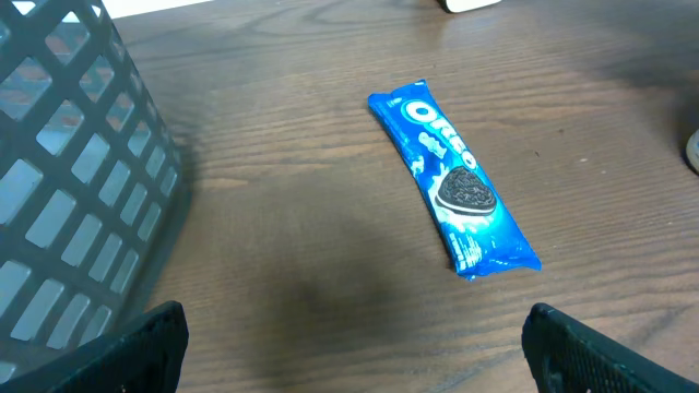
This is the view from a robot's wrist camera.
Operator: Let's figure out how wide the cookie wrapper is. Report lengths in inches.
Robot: About 1.9 inches.
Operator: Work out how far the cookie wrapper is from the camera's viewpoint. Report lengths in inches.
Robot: About 9.5 inches.
